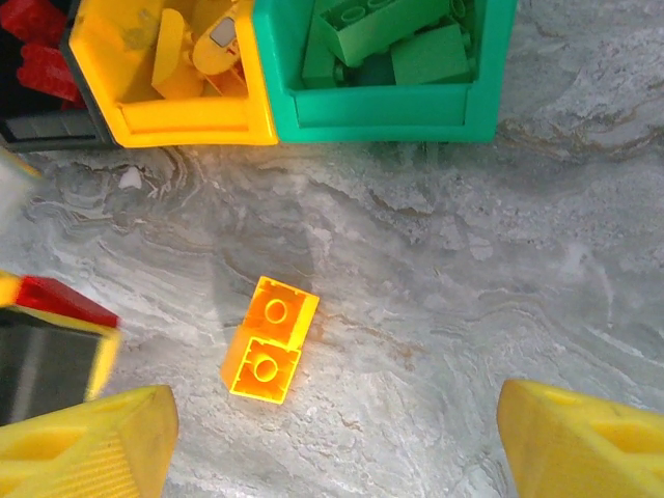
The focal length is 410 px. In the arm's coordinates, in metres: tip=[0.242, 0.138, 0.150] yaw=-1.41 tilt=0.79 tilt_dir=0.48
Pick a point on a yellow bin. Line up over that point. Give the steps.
Yellow bin: pixel (118, 35)
Going straight down, the gripper lands at: (415, 383)
Error right in the picture ~ -0.163 m
Error up in the picture ~ 0.218 m
Picture right, in the arm's axes = (cos(yaw), sin(yaw)) = (cos(-1.41), sin(-1.41)) = (0.160, -0.987)
Picture up, in the arm's axes = (-sin(yaw), cos(yaw)) = (0.987, 0.160)
Move = error right * picture right + error up * picture up = -0.163 * (0.160, -0.987) + 0.218 * (0.987, 0.160) = (0.189, 0.196) m
Target = tip + move = (0.242, 0.138) + (0.189, 0.196) = (0.431, 0.334) m
Distance to move = sqrt(0.189**2 + 0.196**2) = 0.272 m
Lined up already (within 0.02 m)? 0.272 >= 0.02, so no
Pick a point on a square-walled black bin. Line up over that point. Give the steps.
Square-walled black bin: pixel (37, 119)
Going straight down, the gripper lands at: (415, 383)
Error right in the picture ~ -0.250 m
Error up in the picture ~ 0.187 m
Picture right, in the arm's axes = (cos(yaw), sin(yaw)) = (cos(-1.41), sin(-1.41)) = (0.160, -0.987)
Picture up, in the arm's axes = (-sin(yaw), cos(yaw)) = (0.987, 0.160)
Move = error right * picture right + error up * picture up = -0.250 * (0.160, -0.987) + 0.187 * (0.987, 0.160) = (0.145, 0.277) m
Target = tip + move = (0.242, 0.138) + (0.145, 0.277) = (0.387, 0.415) m
Distance to move = sqrt(0.145**2 + 0.277**2) = 0.313 m
Lined up already (within 0.02 m)? 0.313 >= 0.02, so no
